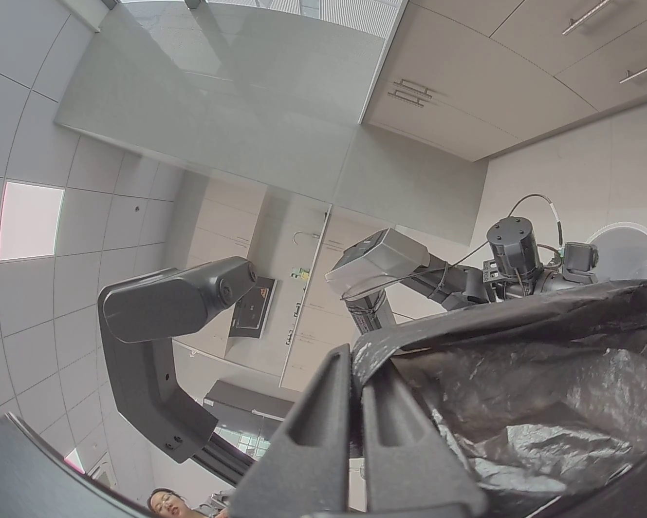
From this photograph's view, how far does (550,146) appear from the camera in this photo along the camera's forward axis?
0.727 metres

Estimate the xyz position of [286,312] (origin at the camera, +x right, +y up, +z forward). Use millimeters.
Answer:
(-484, -685, 3297)

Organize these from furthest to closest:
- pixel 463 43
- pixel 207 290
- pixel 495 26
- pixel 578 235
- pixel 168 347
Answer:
pixel 578 235
pixel 463 43
pixel 495 26
pixel 168 347
pixel 207 290

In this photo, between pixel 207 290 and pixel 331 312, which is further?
pixel 331 312

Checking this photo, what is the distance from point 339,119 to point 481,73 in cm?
74.8

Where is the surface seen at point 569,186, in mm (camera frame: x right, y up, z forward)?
(875, 227, 632)

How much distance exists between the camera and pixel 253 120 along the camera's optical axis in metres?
1.141

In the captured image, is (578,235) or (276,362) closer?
(578,235)

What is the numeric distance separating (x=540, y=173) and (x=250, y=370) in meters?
3.770

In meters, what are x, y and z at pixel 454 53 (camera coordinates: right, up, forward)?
(0.352, 0.550, 0.493)

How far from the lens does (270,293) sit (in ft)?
10.625

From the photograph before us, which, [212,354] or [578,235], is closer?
[578,235]

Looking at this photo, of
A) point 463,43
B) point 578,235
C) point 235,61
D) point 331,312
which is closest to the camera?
point 463,43

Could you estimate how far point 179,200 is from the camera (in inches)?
120.30

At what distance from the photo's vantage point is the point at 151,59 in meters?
1.069

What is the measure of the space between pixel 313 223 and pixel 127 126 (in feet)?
7.313

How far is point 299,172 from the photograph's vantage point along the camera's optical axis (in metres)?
1.185

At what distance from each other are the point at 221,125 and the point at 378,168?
2.733ft

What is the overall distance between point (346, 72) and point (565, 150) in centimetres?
110.4

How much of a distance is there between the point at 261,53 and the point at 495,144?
1.289 meters

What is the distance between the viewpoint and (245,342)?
3.357 m

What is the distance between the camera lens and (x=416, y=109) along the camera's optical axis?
2.838 feet

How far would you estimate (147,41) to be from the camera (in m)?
1.046
